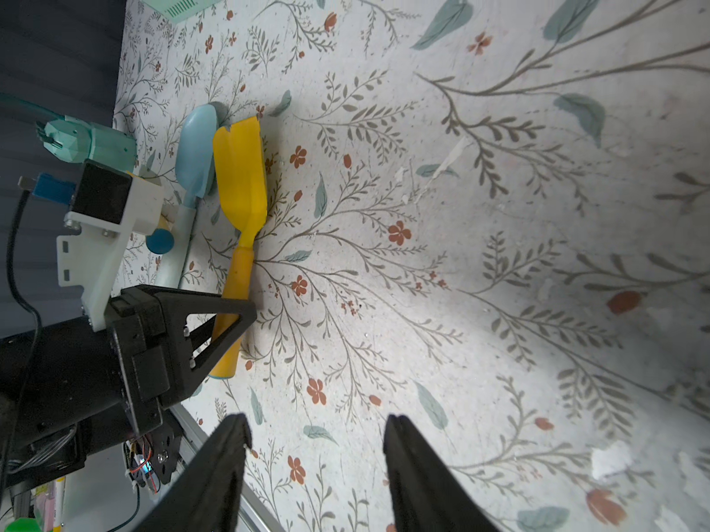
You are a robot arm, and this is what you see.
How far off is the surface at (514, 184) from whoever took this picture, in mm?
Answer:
159 millimeters.
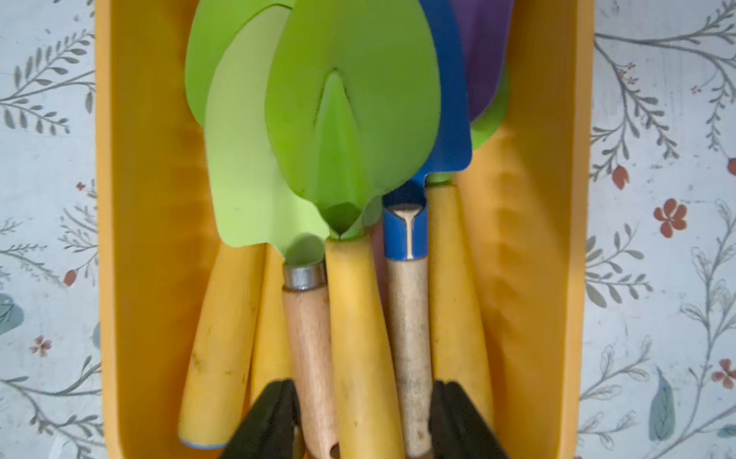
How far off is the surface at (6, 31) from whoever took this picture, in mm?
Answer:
191 millimeters.
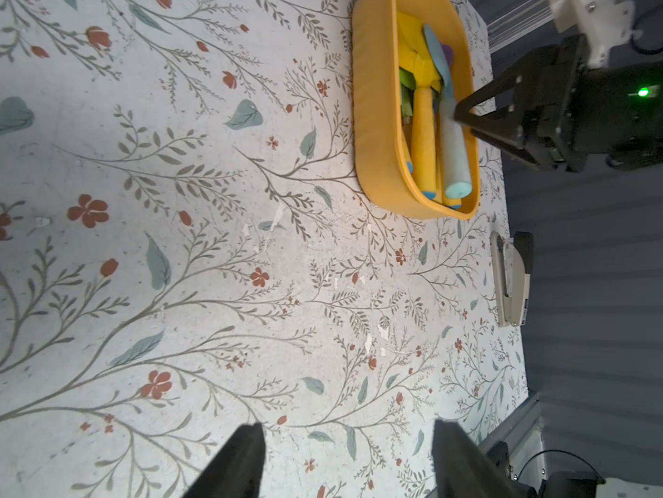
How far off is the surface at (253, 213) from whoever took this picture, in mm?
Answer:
235 millimeters.
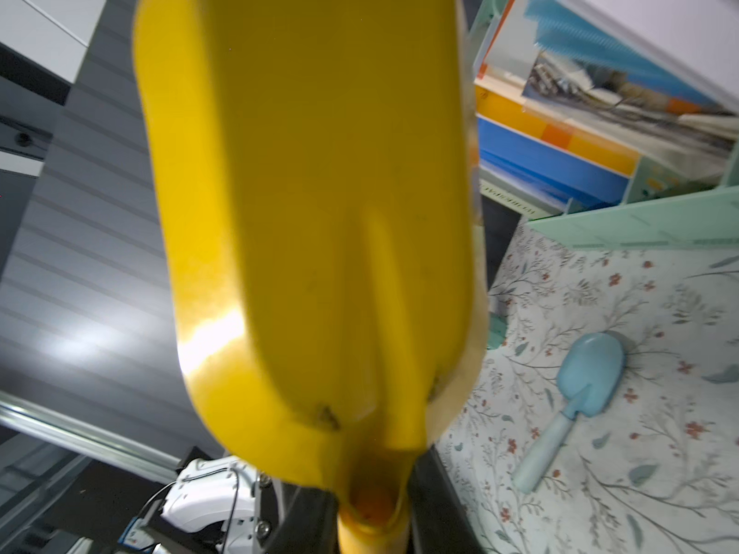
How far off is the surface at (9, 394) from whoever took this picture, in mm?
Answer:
642 millimeters.
